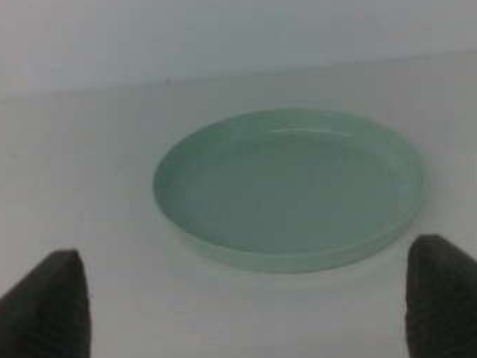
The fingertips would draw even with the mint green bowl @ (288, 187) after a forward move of 315 millimeters.
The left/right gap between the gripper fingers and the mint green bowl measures 39 millimeters to the right.
